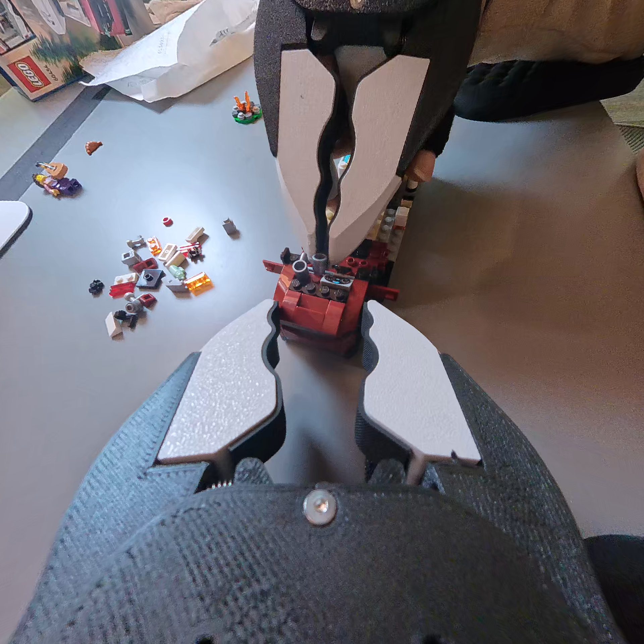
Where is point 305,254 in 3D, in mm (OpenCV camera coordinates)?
(-9, -39, 156)

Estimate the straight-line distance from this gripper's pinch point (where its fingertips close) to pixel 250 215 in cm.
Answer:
13.4

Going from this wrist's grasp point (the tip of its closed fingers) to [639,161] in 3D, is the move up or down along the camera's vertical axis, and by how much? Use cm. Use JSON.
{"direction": "up", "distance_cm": 11.2}

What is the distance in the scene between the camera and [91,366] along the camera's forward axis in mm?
180

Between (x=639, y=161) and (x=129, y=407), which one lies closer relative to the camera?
(x=129, y=407)

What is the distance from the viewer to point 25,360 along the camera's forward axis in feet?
0.614

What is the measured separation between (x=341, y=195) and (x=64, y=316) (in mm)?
221

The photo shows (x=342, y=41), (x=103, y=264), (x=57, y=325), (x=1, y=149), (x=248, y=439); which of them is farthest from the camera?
(x=1, y=149)

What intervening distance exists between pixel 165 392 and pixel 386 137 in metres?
0.130

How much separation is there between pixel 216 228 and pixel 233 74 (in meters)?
0.278

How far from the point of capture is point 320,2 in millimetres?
105

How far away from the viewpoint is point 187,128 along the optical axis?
1.003ft

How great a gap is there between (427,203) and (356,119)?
0.119 m

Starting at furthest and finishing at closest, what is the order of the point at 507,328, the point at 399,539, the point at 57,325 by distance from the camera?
1. the point at 57,325
2. the point at 507,328
3. the point at 399,539

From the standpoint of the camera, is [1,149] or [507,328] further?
[1,149]

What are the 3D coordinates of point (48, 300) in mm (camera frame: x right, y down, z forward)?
(-213, -17, 211)

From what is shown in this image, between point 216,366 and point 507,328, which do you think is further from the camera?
point 507,328

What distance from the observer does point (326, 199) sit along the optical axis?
14.4 centimetres

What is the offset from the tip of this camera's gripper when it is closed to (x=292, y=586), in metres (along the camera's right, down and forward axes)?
(-0.004, 0.049, -0.103)

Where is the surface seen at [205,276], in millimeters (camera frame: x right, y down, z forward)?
(-86, -33, 199)

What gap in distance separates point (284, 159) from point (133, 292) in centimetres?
15.6

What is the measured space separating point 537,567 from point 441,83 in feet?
0.488

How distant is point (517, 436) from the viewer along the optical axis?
67 mm

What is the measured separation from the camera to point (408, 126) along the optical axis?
113mm

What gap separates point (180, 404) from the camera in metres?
0.074

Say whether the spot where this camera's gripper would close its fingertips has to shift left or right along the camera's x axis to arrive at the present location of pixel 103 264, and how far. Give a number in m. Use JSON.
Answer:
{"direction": "left", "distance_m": 0.180}

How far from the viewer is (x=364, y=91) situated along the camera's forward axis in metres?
0.114
